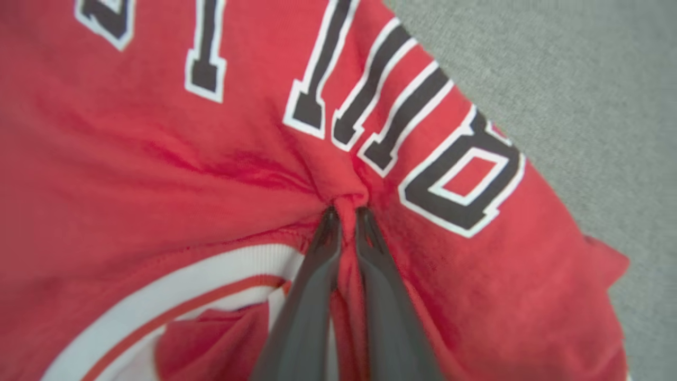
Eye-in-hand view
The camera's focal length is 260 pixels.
Operator: Of the two, the surface at (508, 129) and the surface at (326, 272), which one is farther back?
Robot: The surface at (508, 129), I'd say.
Operator: Less than 16 cm from the camera: is that where the surface at (195, 145) is?
Robot: yep
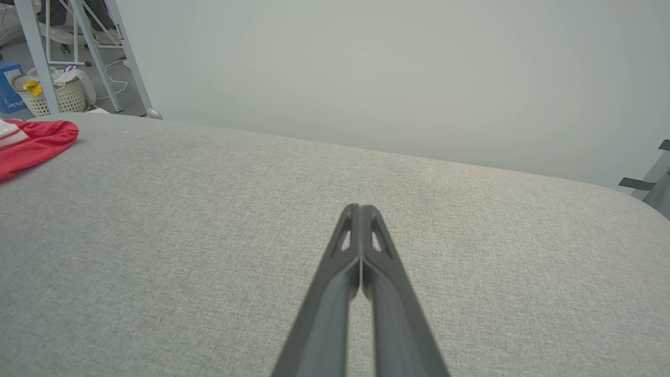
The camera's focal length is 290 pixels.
Operator: Of the two, the surface at (589, 178) and the surface at (587, 291), which one is farther back?
Robot: The surface at (589, 178), I'd say.
Operator: Less than 20 cm from the camera: is that where the surface at (615, 54) is?
Robot: nope
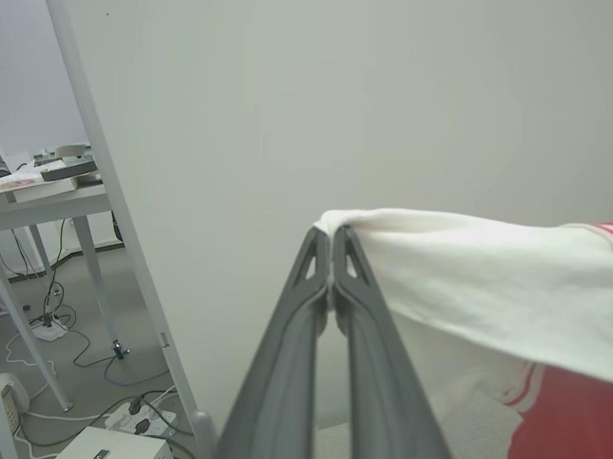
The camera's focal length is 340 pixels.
Operator: Of the two, the surface at (105, 393) and the surface at (134, 433), which one is farther back?
Robot: The surface at (105, 393), I'd say.
Operator: Less than 70 cm from the camera: is that where the surface at (245, 56) is?
Robot: yep
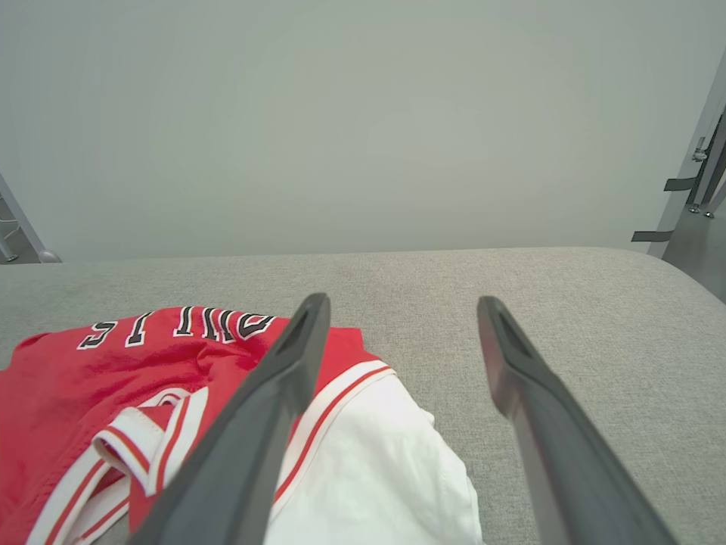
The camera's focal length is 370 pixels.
Operator: Of the two, the surface at (615, 39) and the surface at (367, 379), which one is farther back?
Robot: The surface at (615, 39), I'd say.
Operator: Less than 60 cm from the camera: is that where the surface at (113, 276) is?
Robot: yep
